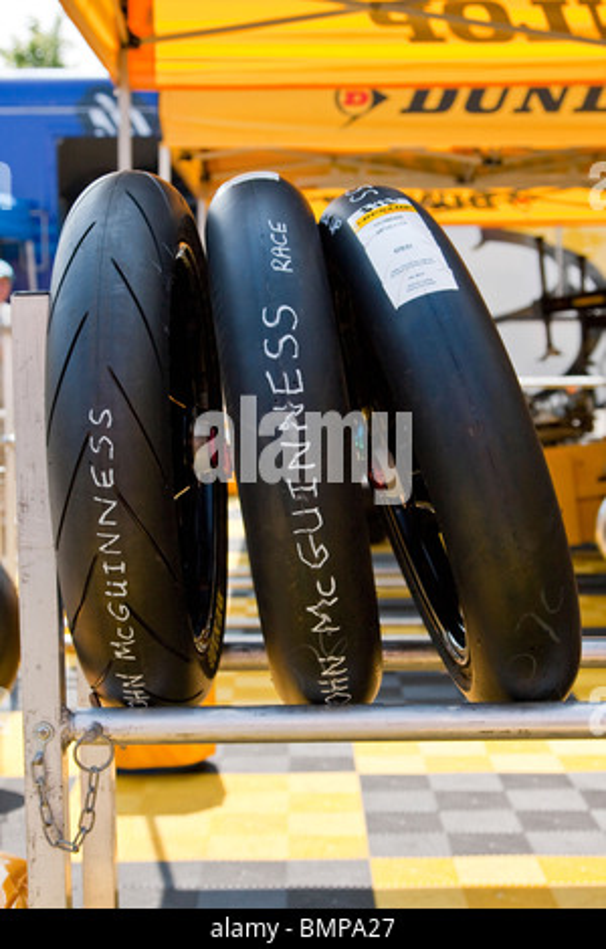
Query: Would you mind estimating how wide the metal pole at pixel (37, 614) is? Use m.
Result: 0.03 m
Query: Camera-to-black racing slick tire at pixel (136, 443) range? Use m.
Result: 1.60 m
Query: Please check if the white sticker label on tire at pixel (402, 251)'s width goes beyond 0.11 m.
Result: nope
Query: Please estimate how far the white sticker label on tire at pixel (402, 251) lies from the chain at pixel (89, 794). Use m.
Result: 0.71 m
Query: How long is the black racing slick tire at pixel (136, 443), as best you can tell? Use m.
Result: 0.58 m
